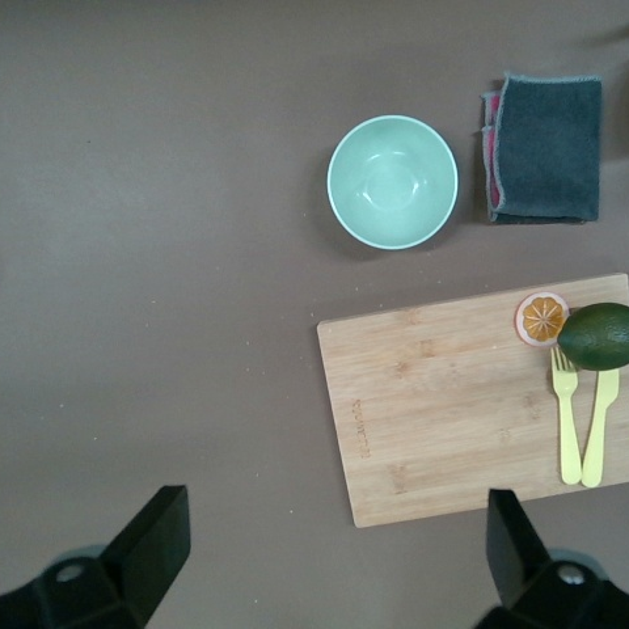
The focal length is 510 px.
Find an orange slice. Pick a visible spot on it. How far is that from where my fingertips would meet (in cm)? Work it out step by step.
Where the fingertips would meet: at (343, 501), depth ≈ 16.4 cm
Orange slice: at (544, 311), depth ≈ 52.6 cm
Ahead = object depth − fingertip depth = 52.6 − 16.4 = 36.2 cm
Right of the fingertips ≈ 18.5 cm
Down from the fingertips ≈ -6.6 cm
Distance = √(ahead² + right² + down²) = √(36.2² + 18.5² + (-6.6)²) = 41.2 cm
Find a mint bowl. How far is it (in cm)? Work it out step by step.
Location: (392, 173)
Opposite edges: (392, 115), (392, 248)
Apparent span = 248 − 115 = 133 px
Actual span ≈ 12.0 cm
Distance = focal length × actual span ÷ apparent span = 510 × 12.0 ÷ 133 = 46.0 cm
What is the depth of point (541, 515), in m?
0.585
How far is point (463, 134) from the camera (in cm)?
51.0
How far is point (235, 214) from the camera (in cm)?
51.9
